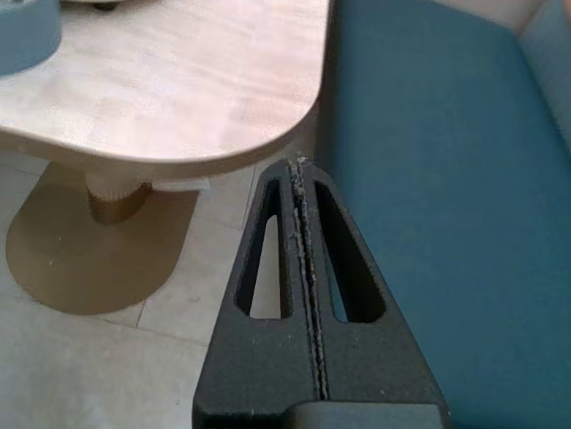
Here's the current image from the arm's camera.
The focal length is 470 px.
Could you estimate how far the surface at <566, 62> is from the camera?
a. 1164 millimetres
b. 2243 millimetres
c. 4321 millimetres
a.
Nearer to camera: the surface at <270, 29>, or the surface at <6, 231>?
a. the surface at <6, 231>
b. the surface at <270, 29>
b.
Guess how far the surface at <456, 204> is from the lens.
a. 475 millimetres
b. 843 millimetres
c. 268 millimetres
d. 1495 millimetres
b.
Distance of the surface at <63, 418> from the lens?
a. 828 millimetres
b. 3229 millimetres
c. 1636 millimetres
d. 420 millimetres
a.
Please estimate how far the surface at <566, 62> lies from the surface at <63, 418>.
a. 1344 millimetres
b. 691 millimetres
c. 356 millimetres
a.
